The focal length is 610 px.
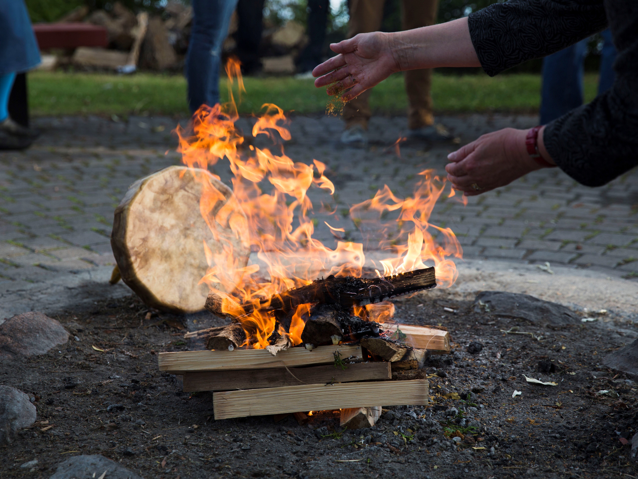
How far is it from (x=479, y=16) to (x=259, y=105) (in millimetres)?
7533

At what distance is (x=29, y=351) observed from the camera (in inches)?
104

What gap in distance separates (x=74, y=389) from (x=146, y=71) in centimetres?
1252

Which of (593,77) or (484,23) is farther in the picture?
(593,77)

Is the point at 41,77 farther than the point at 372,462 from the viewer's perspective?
Yes

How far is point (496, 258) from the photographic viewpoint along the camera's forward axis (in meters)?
4.17

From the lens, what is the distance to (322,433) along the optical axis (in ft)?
7.01

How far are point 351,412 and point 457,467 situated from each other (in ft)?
1.33

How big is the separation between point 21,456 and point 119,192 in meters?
3.92

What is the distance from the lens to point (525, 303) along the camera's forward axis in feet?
10.5

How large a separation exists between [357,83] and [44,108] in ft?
25.7

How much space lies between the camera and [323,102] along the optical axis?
9917mm

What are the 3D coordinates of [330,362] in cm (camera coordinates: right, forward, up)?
(4, 222, -45)

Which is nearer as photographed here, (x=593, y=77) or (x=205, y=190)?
(x=205, y=190)

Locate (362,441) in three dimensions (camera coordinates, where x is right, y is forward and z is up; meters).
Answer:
(0.15, 2.08, -0.69)

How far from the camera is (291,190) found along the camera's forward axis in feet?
9.57

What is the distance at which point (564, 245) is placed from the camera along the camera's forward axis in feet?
14.5

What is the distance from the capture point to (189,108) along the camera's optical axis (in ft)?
18.7

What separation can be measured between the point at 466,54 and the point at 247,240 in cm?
165

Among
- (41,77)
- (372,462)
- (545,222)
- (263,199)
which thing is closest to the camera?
(372,462)

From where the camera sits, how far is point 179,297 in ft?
10.0

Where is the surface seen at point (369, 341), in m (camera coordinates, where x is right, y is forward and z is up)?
(0.18, 2.21, -0.37)

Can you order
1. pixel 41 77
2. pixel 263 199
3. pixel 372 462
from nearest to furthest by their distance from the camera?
pixel 372 462
pixel 263 199
pixel 41 77
